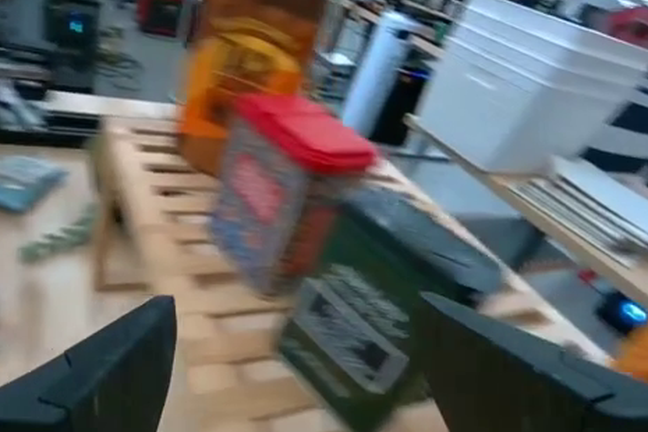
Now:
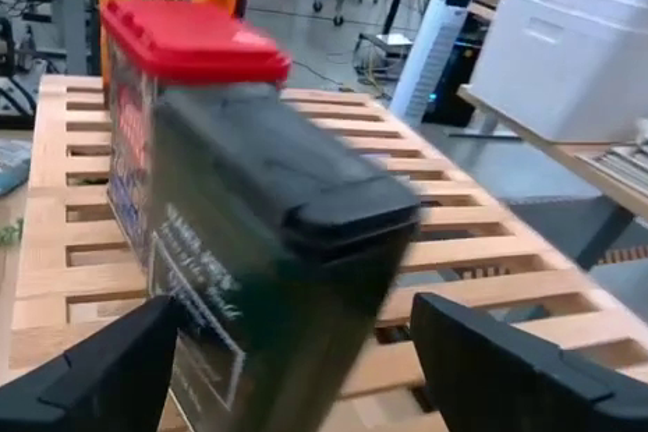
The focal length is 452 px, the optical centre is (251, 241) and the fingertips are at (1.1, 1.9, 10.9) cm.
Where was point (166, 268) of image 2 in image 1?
[323, 302]
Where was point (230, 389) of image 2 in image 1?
[386, 380]
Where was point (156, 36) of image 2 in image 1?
[310, 140]
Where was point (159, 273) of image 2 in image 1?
[313, 304]
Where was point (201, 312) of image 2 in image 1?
[361, 331]
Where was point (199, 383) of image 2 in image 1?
[346, 377]
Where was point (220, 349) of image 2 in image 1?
[379, 355]
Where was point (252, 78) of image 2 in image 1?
[361, 168]
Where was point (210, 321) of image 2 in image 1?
[372, 337]
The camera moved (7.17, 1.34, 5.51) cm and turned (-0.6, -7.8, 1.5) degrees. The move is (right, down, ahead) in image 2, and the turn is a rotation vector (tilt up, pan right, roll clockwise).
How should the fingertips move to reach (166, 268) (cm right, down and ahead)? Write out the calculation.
Same point in image 1: (323, 302)
Lens distortion: small
Corrected for the turn = (323, 302) rotated by (0.6, 7.8, -1.5) degrees = (389, 296)
Parallax in x = 389 − 166 = 223 px
Pixels from centre = 389 − 251 = 138 px
Depth = (focal length × move right − pixels from centre × move ahead) ÷ parallax = (452 × 7.17 − 138 × 5.51) ÷ 223 = (3240.84 − 760.38) ÷ 223 = 2480.46 ÷ 223 = 11.1 cm
Right of the camera = (x − centre x) × depth ÷ focal length = (166 − 251) × 11.1 ÷ 452 = -2.1 cm
Down from the camera = (y − centre y) × depth ÷ focal length = (268 − 241) × 11.1 ÷ 452 = 0.7 cm
Offset = (right, down, depth) − fingertips = (-2.1, 0.7, 11.1) − (1.1, 1.9, 10.9) = (-3.2, -1.2, 0.2) cm
Between the fingers? maybe
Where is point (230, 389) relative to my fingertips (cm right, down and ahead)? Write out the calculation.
Same point in image 1: (386, 380)
Lens distortion: small
Corrected for the turn = (386, 380) rotated by (0.6, 7.8, -1.5) degrees = (460, 377)
Parallax in x = 460 − 230 = 230 px
Pixels from centre = 460 − 251 = 209 px
Depth = (focal length × move right − pixels from centre × move ahead) ÷ parallax = (452 × 7.17 − 209 × 5.51) ÷ 230 = (3240.84 − 1151.59) ÷ 230 = 2089.25 ÷ 230 = 9.1 cm
Right of the camera = (x − centre x) × depth ÷ focal length = (230 − 251) × 9.1 ÷ 452 = -0.4 cm
Down from the camera = (y − centre y) × depth ÷ focal length = (389 − 241) × 9.1 ÷ 452 = 3.0 cm
Offset = (right, down, depth) − fingertips = (-0.4, 3.0, 9.1) − (1.1, 1.9, 10.9) = (-1.5, 1.1, -1.8) cm
Between the fingers? yes
